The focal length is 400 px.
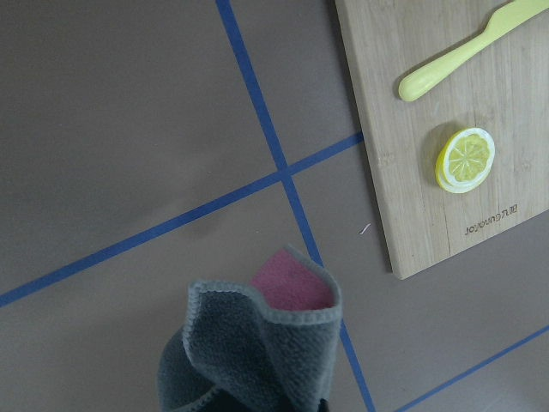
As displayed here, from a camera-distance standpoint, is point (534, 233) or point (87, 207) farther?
point (534, 233)

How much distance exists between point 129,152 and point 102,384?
0.22 metres

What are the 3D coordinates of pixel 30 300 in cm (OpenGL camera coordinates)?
(-20.0, -7.6, -32.6)

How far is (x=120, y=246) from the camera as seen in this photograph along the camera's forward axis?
337 millimetres

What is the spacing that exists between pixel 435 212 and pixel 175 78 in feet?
0.96

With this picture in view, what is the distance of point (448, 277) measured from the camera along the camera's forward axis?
48.1 centimetres

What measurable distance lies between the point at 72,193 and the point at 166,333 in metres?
0.16

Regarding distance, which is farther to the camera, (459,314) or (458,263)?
(459,314)

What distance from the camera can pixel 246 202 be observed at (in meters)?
0.36

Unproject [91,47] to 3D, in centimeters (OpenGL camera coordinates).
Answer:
(-13.1, 11.5, -28.5)

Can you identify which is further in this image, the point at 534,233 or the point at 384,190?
the point at 534,233

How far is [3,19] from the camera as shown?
0.862 ft

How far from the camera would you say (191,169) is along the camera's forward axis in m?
0.34

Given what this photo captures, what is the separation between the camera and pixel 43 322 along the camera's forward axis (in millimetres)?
335

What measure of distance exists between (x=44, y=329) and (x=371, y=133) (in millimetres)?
333

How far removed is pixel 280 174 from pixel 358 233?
0.11 metres

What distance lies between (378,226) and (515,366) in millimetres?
371

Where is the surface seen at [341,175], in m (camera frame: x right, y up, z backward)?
(0.065, 0.032, -0.386)

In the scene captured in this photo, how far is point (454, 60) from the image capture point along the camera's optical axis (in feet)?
1.21

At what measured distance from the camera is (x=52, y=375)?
35.3cm

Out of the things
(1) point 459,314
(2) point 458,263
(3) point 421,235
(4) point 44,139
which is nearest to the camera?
(4) point 44,139

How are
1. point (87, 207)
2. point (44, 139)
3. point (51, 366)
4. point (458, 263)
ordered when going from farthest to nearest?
point (458, 263) > point (51, 366) > point (87, 207) > point (44, 139)

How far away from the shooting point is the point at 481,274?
0.50 metres
